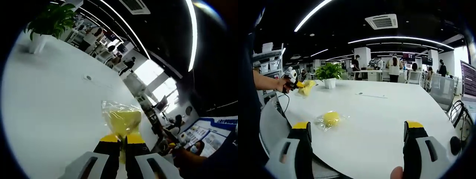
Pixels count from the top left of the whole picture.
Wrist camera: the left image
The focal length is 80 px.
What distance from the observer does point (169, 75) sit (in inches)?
153.94

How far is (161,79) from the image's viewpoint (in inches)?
163.50

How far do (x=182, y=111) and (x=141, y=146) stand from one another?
4.42 m

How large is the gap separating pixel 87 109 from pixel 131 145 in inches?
11.20

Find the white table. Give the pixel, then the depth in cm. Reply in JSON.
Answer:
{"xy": [56, 108], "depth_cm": 19.1}

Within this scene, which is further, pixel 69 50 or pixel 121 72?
pixel 121 72

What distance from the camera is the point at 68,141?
0.523 feet

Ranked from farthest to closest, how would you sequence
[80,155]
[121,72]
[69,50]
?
1. [121,72]
2. [69,50]
3. [80,155]

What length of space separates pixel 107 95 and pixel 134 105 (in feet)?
1.31

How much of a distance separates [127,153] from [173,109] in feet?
14.15

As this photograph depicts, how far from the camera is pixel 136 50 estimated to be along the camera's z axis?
519.3 cm

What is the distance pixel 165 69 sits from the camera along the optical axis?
4.09 m

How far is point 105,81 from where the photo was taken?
66.2 centimetres

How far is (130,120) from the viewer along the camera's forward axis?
11.7 centimetres

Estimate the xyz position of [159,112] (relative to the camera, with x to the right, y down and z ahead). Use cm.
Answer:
(55.1, 24.1, 108.4)

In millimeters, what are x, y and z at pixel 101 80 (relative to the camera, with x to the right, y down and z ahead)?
(-167, -123, 610)

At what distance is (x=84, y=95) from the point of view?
34.9 cm

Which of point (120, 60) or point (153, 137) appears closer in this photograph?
point (153, 137)
